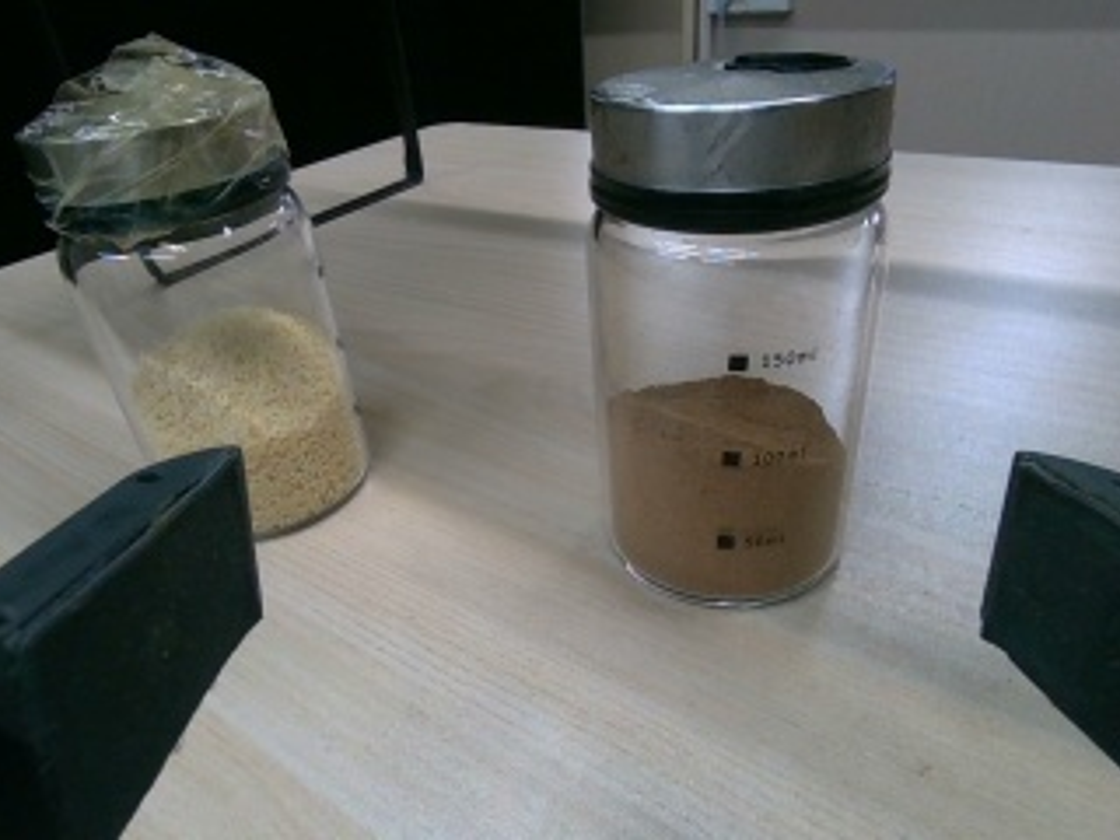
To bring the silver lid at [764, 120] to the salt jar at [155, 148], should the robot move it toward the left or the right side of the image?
left
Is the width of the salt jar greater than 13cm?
no
